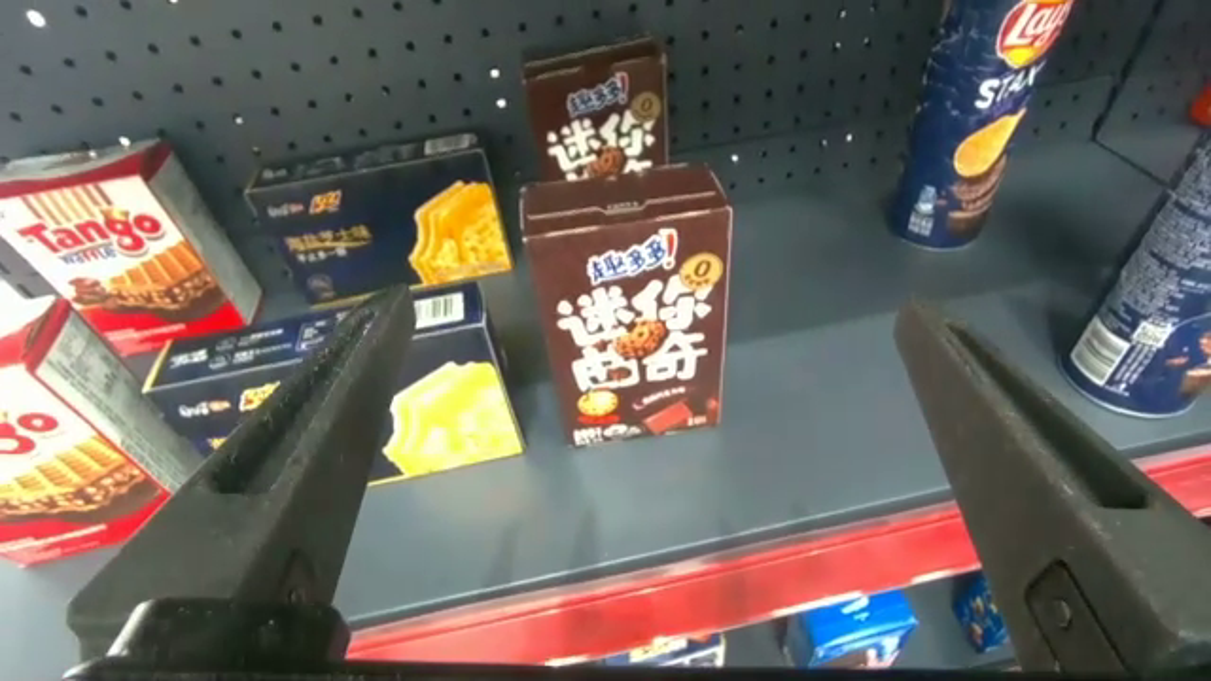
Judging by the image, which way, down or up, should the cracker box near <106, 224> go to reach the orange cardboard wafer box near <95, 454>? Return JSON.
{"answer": "down"}
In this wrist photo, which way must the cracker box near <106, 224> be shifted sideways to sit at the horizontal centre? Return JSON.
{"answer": "right"}
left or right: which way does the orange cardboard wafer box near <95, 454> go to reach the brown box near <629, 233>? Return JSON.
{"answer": "right"}
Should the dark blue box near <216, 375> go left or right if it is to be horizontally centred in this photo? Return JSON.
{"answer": "right"}
